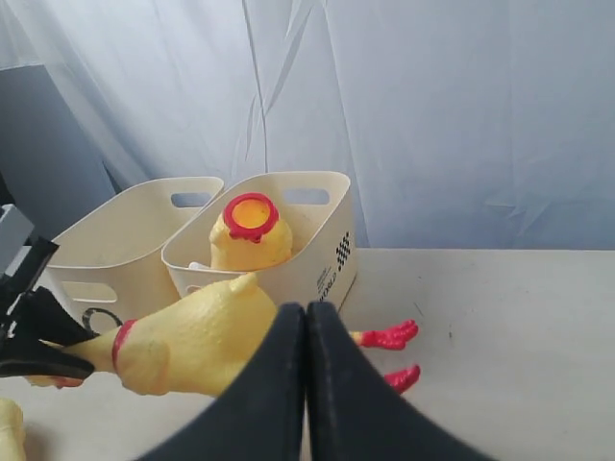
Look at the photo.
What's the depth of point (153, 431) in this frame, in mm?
It's about 493 mm away.

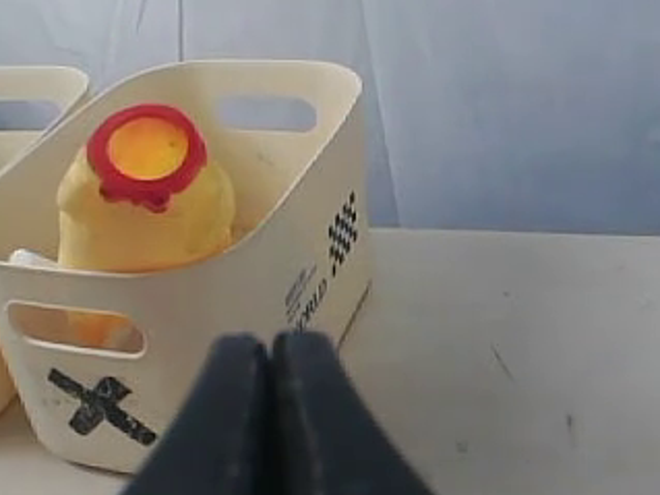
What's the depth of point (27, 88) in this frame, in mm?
It's about 717 mm away.

